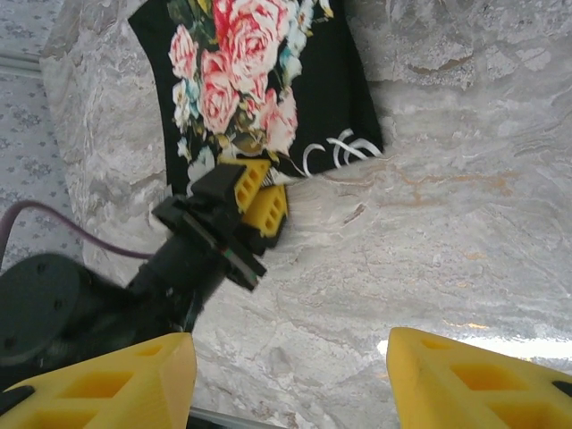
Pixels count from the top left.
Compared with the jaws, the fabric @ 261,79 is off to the left.
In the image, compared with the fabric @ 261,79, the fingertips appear lower.
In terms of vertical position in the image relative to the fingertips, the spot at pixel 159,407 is further down.
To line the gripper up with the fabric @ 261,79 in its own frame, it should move 2cm left and 5cm up.
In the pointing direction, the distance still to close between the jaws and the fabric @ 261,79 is 24cm.
